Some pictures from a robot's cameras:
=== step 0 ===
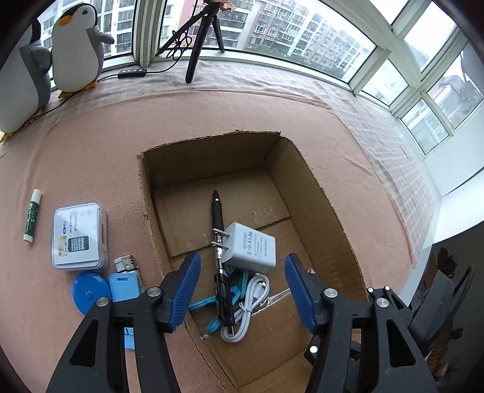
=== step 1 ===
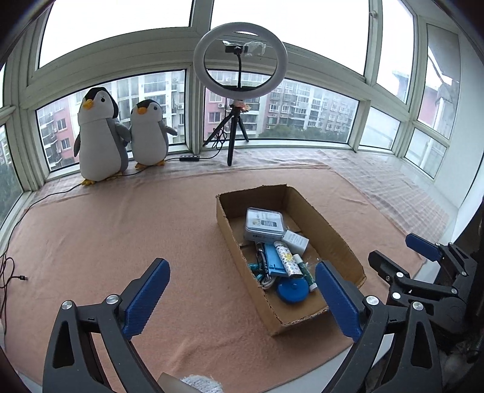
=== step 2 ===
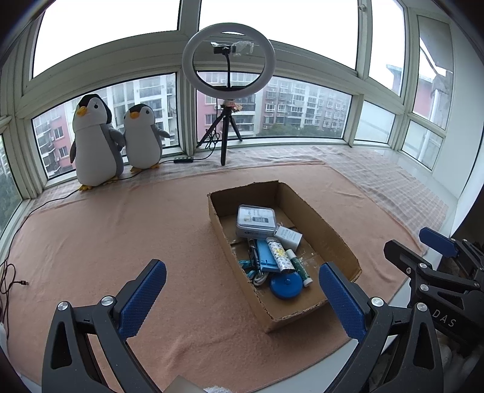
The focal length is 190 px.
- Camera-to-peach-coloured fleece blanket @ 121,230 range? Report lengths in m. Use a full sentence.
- From the viewpoint of this photo, the peach-coloured fleece blanket @ 121,230 is 0.341 m away.
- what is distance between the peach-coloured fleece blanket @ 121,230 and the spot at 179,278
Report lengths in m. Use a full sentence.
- Going straight from the peach-coloured fleece blanket @ 121,230 to the spot at 179,278 covers 0.187 m.
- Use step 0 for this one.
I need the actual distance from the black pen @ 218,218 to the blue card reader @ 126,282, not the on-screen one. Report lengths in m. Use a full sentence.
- The Euclidean distance from the black pen @ 218,218 to the blue card reader @ 126,282 measures 0.114 m.
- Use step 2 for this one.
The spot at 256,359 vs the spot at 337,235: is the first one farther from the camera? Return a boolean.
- False
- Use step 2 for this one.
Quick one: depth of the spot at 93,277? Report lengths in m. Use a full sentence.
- The spot at 93,277 appears at a camera distance of 0.240 m.
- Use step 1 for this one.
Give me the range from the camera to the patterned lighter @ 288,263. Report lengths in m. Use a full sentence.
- The estimated depth of the patterned lighter @ 288,263 from the camera is 0.264 m.
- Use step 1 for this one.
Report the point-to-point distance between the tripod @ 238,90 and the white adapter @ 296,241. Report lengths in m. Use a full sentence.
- Between the tripod @ 238,90 and the white adapter @ 296,241, the distance is 0.451 m.
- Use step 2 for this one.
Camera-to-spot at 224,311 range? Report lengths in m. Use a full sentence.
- In camera coordinates, the spot at 224,311 has a depth of 0.238 m.
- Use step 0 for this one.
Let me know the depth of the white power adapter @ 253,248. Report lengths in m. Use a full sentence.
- The white power adapter @ 253,248 is at a depth of 0.164 m.
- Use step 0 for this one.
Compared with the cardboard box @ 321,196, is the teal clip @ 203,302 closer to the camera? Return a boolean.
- True
